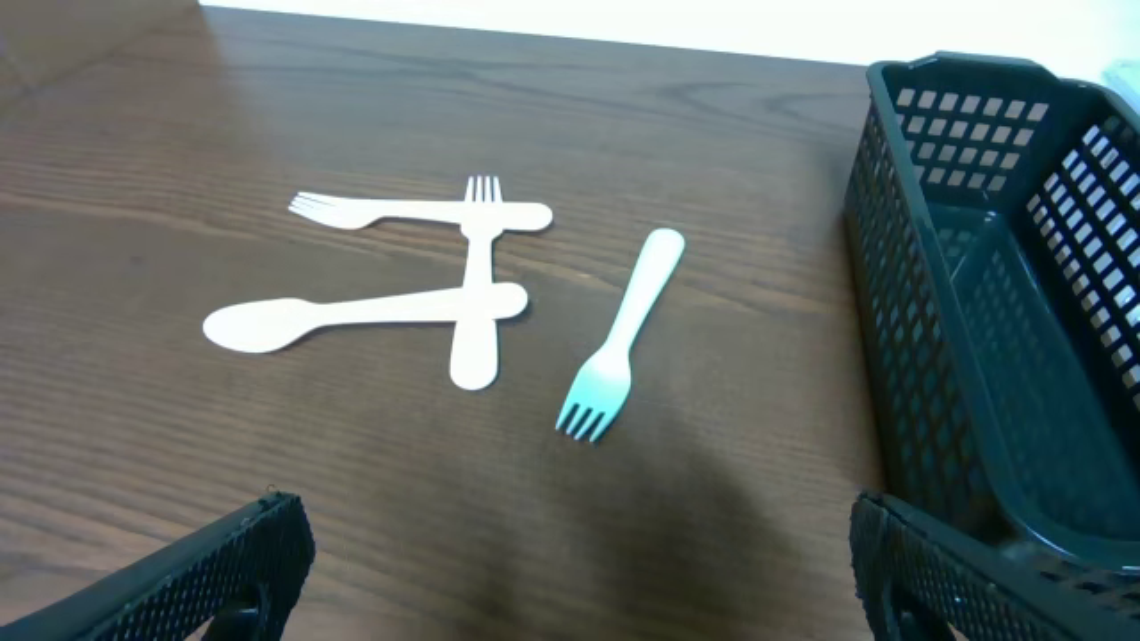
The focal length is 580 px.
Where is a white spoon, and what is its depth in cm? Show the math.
Pixel: (259, 326)
Edge pixels: (205, 332), (526, 297)
Apparent size = √((526 − 205)² + (332 − 297)²) = 323 px
Physical size ≈ 16.0 cm
Distance from the camera = focal length × physical size ÷ apparent size = 580 × 16.0 ÷ 323 = 28.7 cm
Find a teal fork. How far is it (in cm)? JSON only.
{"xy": [602, 381], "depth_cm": 27.0}
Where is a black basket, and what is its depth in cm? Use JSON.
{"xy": [991, 214], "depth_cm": 36.7}
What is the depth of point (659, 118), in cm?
45.5
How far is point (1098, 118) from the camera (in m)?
0.307
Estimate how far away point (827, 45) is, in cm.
53.4
